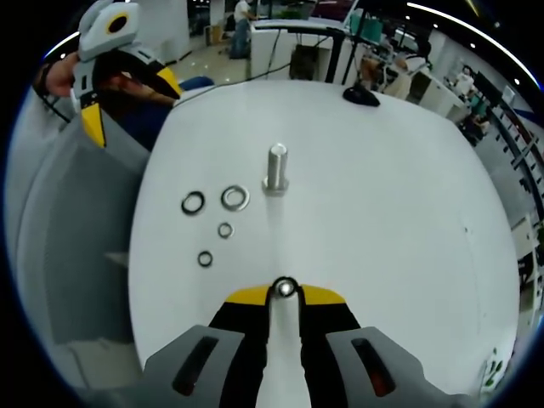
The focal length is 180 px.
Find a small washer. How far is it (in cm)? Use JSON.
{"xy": [195, 195], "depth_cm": 21.9}
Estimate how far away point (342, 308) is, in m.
0.072
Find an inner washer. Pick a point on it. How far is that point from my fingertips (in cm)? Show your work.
Where the fingertips would meet: at (282, 290), depth ~ 12.5 cm
Inner washer: at (229, 206), depth ~ 21.4 cm
Ahead = object depth - fingertip depth = 21.4 - 12.5 = 8.9 cm
Right of the fingertips ~ -6.2 cm
Down from the fingertips ~ -6.4 cm
Distance = sqrt(ahead**2 + right**2 + down**2) = sqrt(8.9**2 + (-6.2)**2 + (-6.4)**2) = 12.6 cm
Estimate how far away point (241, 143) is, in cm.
26.8
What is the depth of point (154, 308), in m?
0.147
